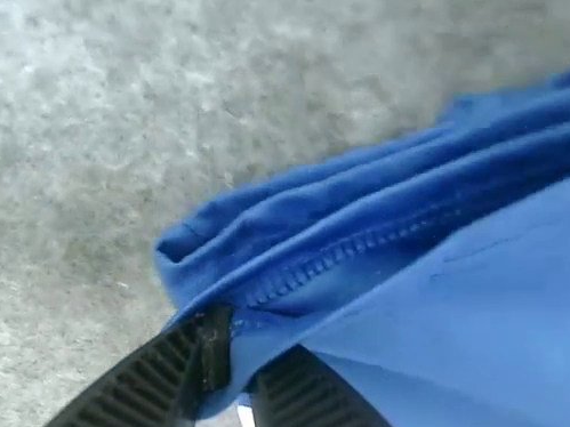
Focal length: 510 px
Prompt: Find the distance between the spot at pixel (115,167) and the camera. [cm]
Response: 15.3 cm

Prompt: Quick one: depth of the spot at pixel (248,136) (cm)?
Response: 15.2 cm

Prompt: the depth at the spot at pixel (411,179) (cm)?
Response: 13.7 cm

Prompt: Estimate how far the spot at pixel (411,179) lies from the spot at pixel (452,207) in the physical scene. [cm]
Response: 1.4 cm

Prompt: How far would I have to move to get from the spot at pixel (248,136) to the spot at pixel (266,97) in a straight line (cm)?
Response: 1.2 cm

